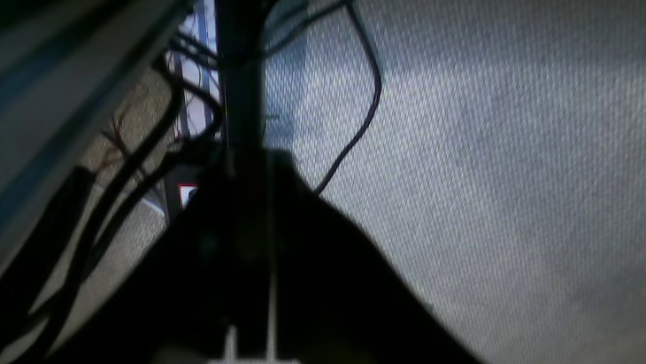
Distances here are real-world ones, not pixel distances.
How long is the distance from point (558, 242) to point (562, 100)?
15.2cm

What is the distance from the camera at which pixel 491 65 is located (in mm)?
402

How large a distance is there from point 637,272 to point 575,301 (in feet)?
0.208

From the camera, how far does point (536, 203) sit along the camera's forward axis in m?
0.476

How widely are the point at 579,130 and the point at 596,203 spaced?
85mm

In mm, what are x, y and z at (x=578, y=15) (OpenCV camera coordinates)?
(181, -118, 387)

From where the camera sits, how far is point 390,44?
0.389 meters

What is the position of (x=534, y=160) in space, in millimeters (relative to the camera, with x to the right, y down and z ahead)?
(180, -17, 450)

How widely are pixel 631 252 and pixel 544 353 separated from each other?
0.532 ft

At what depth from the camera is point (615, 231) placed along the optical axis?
1.630 ft

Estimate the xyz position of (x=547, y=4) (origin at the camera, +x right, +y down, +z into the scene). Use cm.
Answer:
(15.7, -12.5, 38.1)

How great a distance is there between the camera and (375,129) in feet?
1.401

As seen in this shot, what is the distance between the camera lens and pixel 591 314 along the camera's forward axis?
1.842 ft

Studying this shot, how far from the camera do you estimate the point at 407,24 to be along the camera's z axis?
381mm

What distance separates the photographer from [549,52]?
39.9 centimetres

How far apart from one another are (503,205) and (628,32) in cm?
16.4

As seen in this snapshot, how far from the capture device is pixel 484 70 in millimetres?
403
